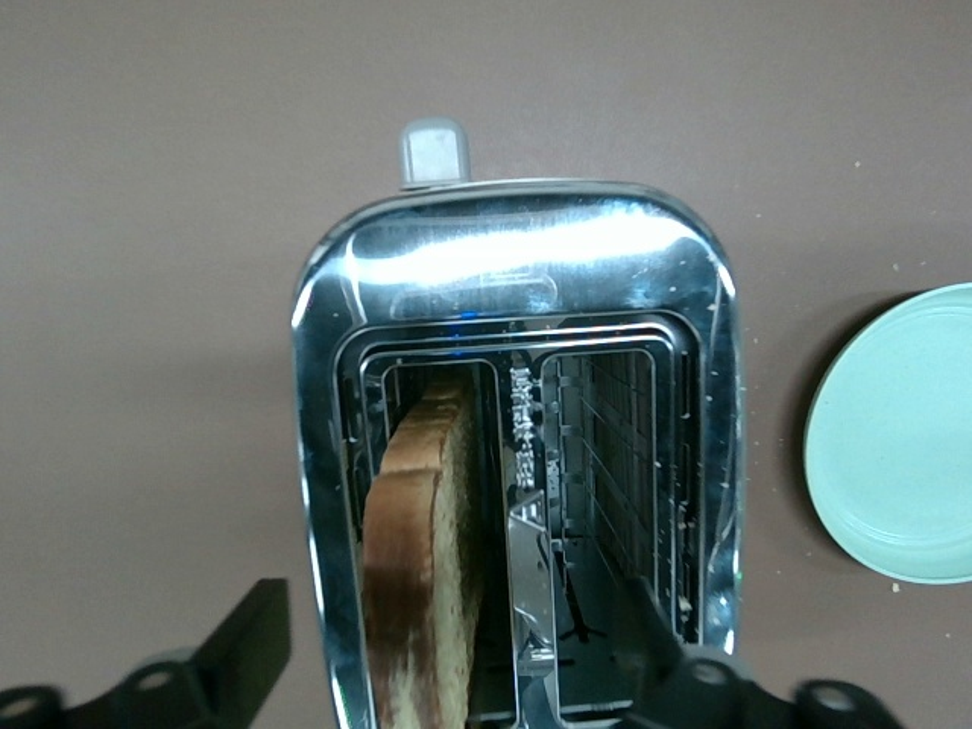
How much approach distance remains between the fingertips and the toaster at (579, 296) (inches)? about 1.1 inches
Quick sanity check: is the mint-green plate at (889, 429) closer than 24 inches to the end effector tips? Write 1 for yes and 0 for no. 1
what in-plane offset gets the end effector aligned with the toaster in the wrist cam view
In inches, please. right by 1.5 inches and up by 3.3 inches
